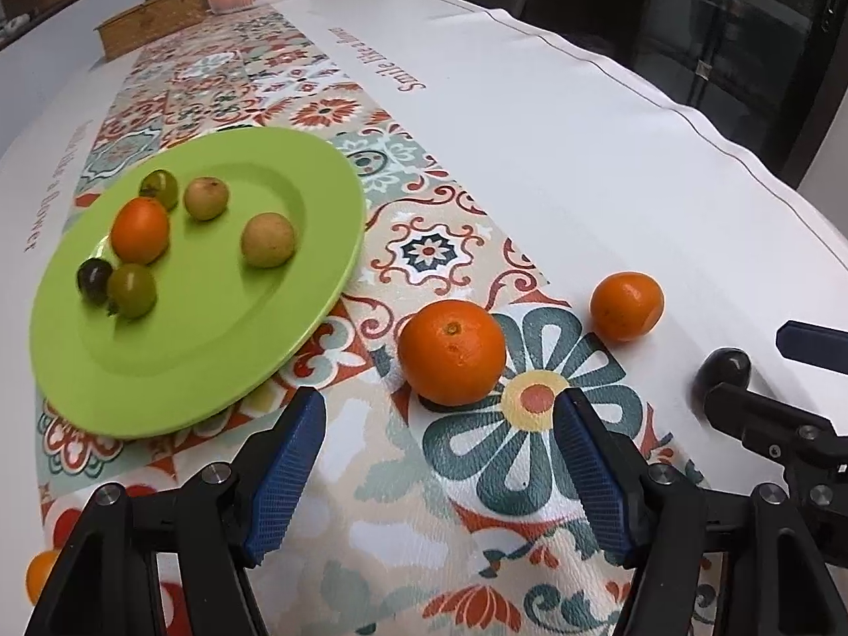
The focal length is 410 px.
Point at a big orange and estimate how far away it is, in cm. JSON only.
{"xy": [453, 351], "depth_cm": 13.6}
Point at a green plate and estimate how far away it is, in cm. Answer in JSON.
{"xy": [225, 323], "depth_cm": 17.0}
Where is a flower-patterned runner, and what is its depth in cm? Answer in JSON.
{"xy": [438, 563], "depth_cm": 11.8}
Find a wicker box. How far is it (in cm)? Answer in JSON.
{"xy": [177, 9], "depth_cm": 58.9}
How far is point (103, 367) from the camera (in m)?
0.147
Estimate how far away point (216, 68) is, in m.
0.403
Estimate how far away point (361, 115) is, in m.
0.296
